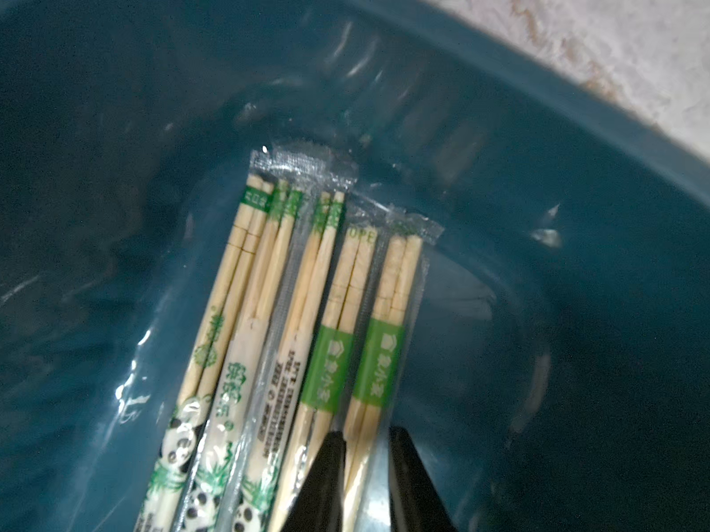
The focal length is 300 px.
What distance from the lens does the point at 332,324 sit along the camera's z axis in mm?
104

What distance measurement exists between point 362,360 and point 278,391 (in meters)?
0.032

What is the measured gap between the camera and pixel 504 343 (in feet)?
0.341

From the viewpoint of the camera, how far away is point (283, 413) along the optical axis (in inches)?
4.16

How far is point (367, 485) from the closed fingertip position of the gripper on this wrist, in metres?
0.025

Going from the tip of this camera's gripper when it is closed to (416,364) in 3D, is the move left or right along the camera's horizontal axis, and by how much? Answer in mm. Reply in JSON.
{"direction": "right", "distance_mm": 19}

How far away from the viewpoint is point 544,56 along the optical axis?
105mm

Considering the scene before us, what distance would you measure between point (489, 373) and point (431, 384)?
0.021 m

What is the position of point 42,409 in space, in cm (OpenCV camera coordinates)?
(-9.5, 4.1, 9.3)

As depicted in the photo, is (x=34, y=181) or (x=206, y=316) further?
(x=206, y=316)

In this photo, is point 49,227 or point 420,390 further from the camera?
point 420,390

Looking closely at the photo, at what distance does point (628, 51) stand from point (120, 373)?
212mm

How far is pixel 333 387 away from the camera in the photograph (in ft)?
0.341

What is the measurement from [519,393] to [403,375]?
42 mm

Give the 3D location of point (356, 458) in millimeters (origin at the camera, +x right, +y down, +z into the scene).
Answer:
(1, 62, 102)

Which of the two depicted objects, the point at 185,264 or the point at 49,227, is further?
the point at 185,264

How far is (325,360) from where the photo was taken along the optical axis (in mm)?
104

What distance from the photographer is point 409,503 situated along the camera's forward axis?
6.1cm

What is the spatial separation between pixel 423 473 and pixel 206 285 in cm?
9.1

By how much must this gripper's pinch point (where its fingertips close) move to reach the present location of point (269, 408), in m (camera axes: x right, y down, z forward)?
(-0.034, -0.004, 0.013)

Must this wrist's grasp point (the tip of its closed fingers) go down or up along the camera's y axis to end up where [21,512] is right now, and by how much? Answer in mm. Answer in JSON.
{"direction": "down", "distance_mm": 24}

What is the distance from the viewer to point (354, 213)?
0.108 metres

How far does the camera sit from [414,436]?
106mm

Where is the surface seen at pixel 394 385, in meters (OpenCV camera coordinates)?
(0.014, 0.040, 0.104)

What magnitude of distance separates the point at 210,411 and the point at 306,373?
0.037m
